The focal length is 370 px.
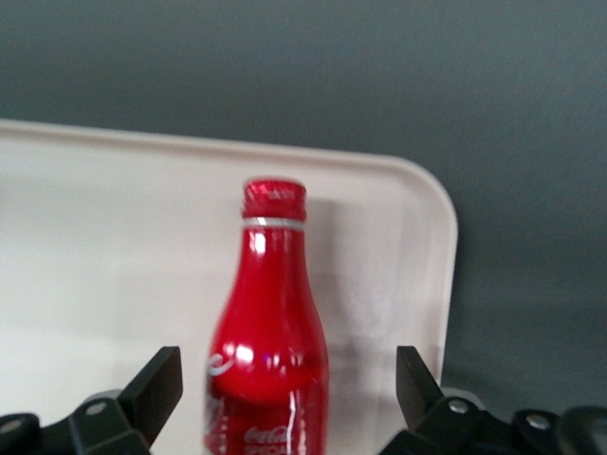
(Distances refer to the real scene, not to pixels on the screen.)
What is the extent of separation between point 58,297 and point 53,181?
69 millimetres

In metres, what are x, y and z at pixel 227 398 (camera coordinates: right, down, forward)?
(-0.032, 0.067, 0.143)

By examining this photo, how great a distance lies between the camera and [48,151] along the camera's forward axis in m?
0.22

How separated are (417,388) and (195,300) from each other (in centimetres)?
12.9

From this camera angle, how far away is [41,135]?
0.22 metres

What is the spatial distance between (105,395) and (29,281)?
0.15 meters

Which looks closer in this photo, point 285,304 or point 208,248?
point 285,304

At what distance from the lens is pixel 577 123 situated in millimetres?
182

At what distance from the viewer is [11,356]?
0.21 meters

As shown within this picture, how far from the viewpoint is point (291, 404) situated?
14.1 centimetres

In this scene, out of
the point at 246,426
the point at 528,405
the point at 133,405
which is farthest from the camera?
the point at 528,405

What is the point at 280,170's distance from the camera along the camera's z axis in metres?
0.20

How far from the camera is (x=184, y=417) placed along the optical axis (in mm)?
191

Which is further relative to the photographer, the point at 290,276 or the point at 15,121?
the point at 15,121

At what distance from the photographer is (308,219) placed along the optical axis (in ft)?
0.64

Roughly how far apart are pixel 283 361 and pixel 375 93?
0.14 meters

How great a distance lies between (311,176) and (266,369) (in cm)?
10.0

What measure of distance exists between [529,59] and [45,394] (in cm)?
31.9

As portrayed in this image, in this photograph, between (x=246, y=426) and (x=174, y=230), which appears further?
(x=174, y=230)

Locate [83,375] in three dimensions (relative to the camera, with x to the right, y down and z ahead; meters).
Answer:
(-0.124, 0.082, 0.201)

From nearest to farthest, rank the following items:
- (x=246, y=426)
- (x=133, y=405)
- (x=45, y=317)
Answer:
(x=133, y=405) → (x=246, y=426) → (x=45, y=317)

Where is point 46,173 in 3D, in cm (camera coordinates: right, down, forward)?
(-15.7, -3.2, 21.7)

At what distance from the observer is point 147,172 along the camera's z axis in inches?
8.22
